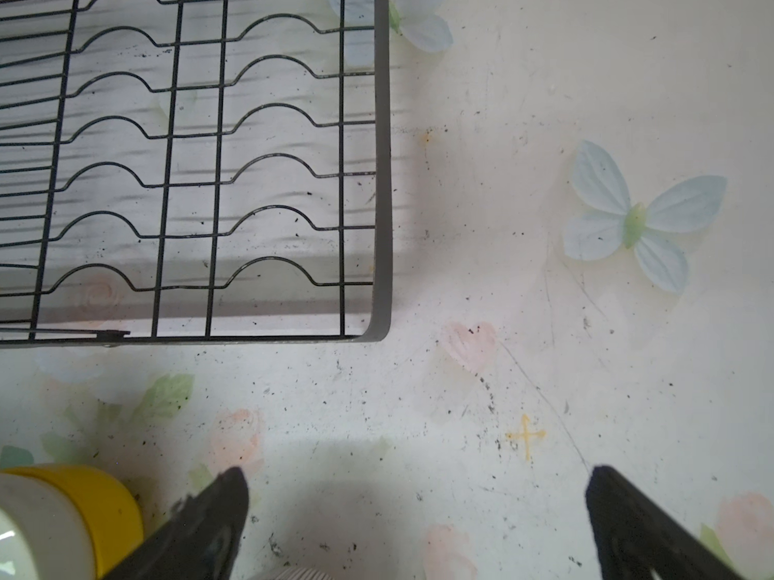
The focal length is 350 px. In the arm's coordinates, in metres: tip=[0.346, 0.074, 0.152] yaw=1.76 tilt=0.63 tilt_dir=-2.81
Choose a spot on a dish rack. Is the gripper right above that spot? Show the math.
Dish rack: at (161, 126)
Going straight down, the gripper lands at: (436, 402)
Error right in the image ≈ -0.208 m
Error up in the image ≈ 0.191 m
Image right, in the arm's axes = (cos(yaw), sin(yaw)) = (cos(1.76), sin(1.76)) = (-0.188, 0.982)
Image up, in the arm's axes = (-sin(yaw), cos(yaw)) = (-0.982, -0.188)
Move = error right × image right + error up × image up = -0.208 × (-0.188, 0.982) + 0.191 × (-0.982, -0.188) = (-0.148, -0.240) m
New position = tip + move = (0.346, 0.074) + (-0.148, -0.240) = (0.198, -0.166) m
Length of the move = √((-0.148)² + (-0.240)²) = 0.282 m
Lined up (within 0.02 m)? 0.282 ≥ 0.02, so no
